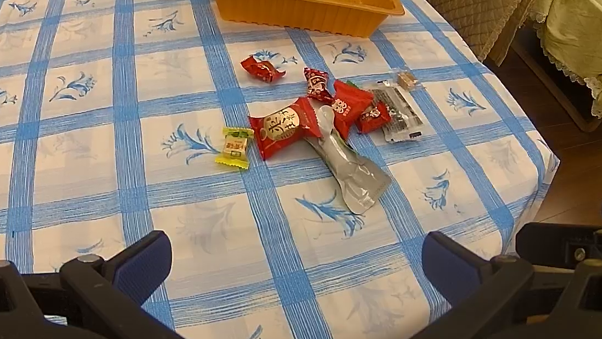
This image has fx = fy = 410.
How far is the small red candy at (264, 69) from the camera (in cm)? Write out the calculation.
Physical size ≈ 4.7 cm
Edges: (243, 60), (280, 77)
Size in pixels = √((280 − 243)² + (77 − 60)²) = 41 px
Depth = focal length × physical size / size in pixels = 410 × 4.7 / 41 = 47.0 cm
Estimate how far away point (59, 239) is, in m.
0.310
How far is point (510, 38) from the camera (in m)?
1.037
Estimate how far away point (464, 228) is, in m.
0.384
